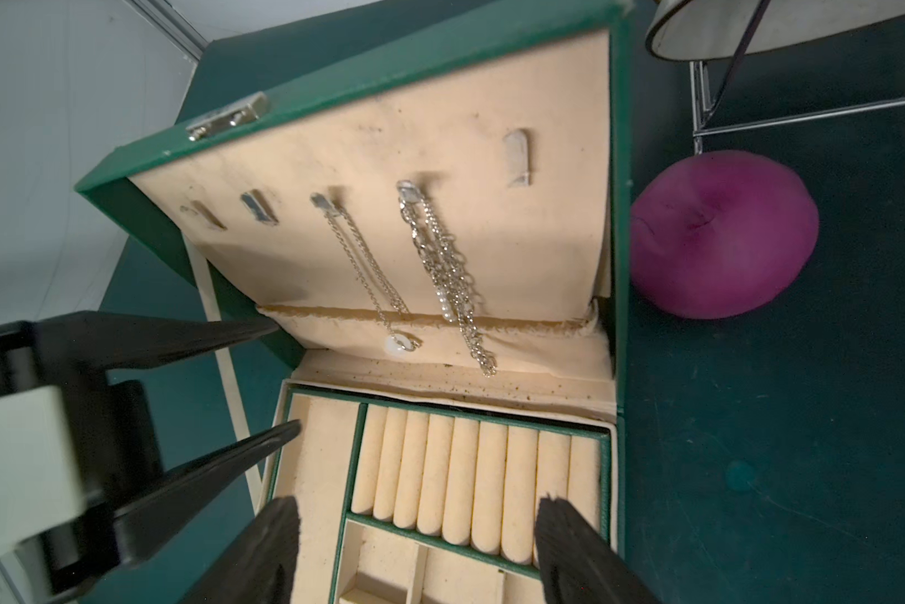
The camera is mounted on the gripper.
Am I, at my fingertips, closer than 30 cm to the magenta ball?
Yes.

